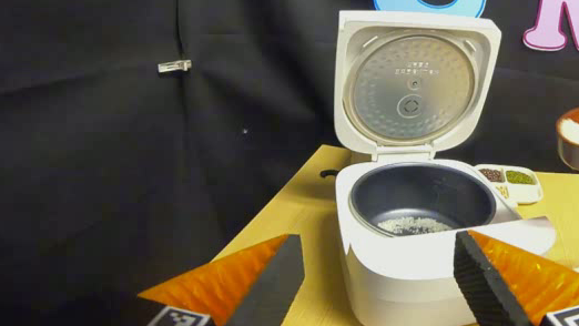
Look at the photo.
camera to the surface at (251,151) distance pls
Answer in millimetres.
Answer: 1103 mm.
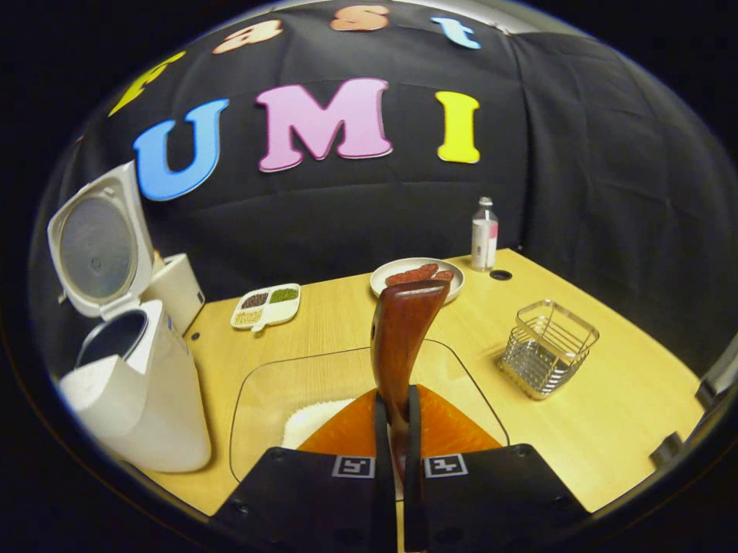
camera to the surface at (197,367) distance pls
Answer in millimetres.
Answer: 344 mm.
